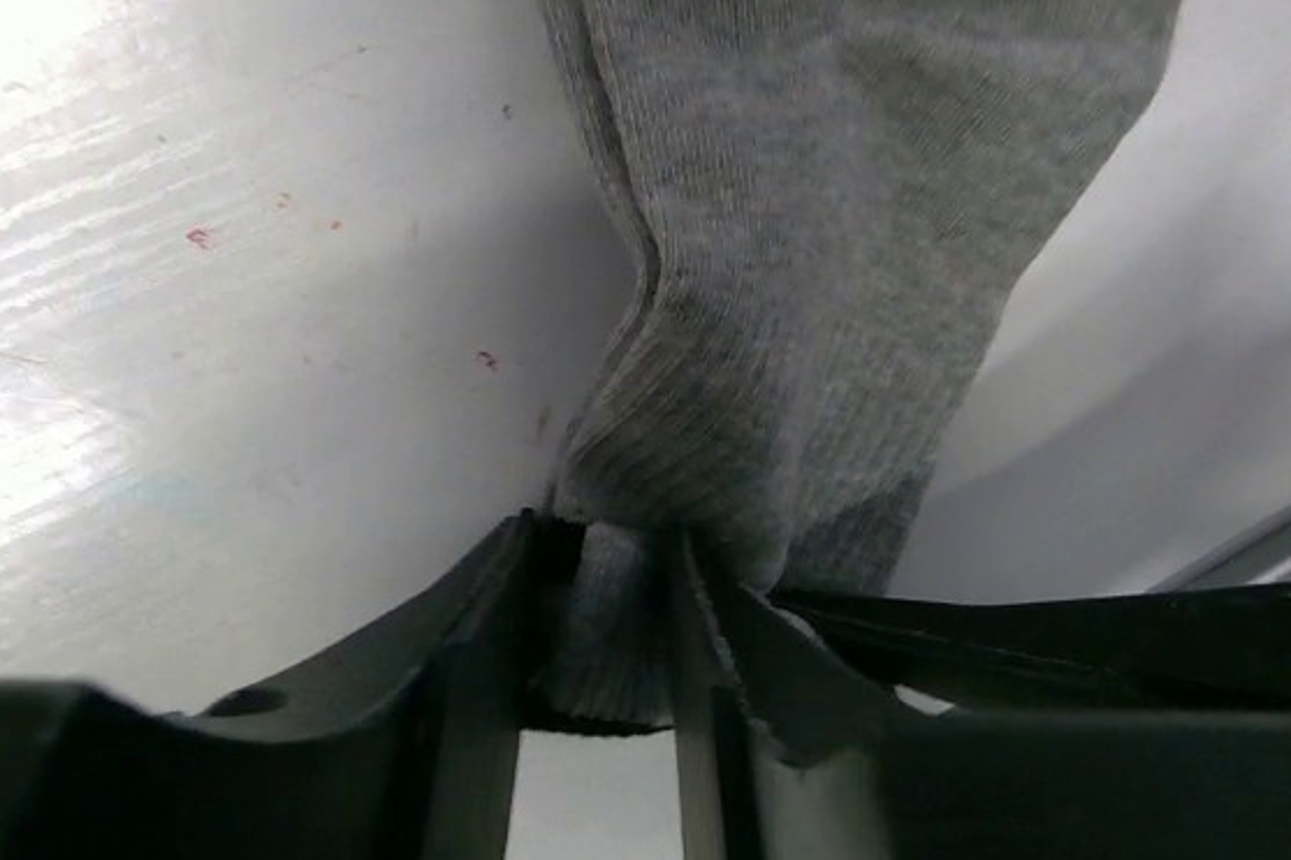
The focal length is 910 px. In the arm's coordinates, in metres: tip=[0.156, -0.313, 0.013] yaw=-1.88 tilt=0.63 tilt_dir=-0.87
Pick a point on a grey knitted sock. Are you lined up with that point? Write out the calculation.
Grey knitted sock: pixel (854, 82)
Where the gripper would land if it went straight down: (600, 537)
Gap right in the image: about 0.039 m
Gap up in the image: about 0.070 m
Image right, in the arm's axes = (cos(yaw), sin(yaw)) = (cos(-1.88), sin(-1.88)) = (-0.304, -0.953)
Image up, in the arm's axes = (-sin(yaw), cos(yaw)) = (0.953, -0.304)
Move = gap right * image right + gap up * image up = 0.039 * (-0.304, -0.953) + 0.070 * (0.953, -0.304) = (0.055, -0.058) m
Goal = tip + move = (0.156, -0.313) + (0.055, -0.058) = (0.211, -0.371) m
Distance to move = sqrt(0.055^2 + (-0.058)^2) = 0.080 m
Lined up (within 0.02 m)? 0.080 >= 0.02, so no
